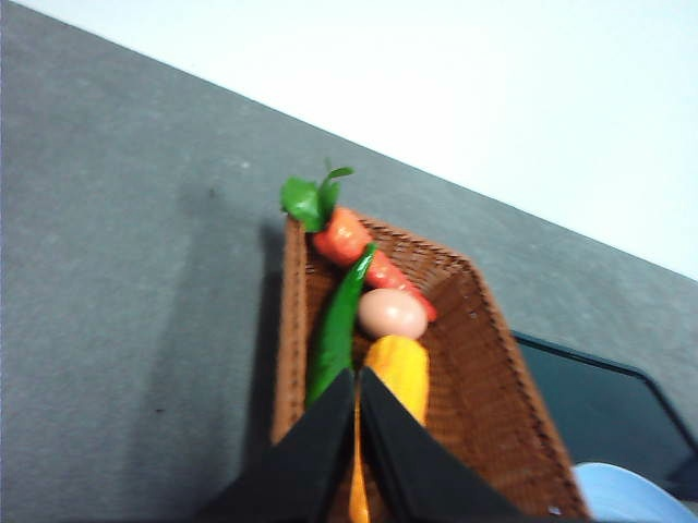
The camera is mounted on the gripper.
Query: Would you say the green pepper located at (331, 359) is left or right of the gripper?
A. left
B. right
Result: A
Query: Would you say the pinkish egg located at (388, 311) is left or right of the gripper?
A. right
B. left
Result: A
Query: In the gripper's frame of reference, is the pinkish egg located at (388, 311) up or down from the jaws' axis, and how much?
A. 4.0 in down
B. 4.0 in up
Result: A
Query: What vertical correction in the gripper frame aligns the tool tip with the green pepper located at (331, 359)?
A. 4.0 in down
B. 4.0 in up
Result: A
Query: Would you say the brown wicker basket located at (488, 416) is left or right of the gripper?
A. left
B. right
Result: B
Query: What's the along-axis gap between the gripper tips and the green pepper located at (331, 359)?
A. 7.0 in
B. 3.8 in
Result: A
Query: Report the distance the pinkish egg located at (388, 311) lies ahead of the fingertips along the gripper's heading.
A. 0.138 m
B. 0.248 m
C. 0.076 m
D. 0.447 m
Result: B
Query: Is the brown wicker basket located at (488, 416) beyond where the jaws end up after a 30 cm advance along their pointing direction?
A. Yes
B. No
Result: B
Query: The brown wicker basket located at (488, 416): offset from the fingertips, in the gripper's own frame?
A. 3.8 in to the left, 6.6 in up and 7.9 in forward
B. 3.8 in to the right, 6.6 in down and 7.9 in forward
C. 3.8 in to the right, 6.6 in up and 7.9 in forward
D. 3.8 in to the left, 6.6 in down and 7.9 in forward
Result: B
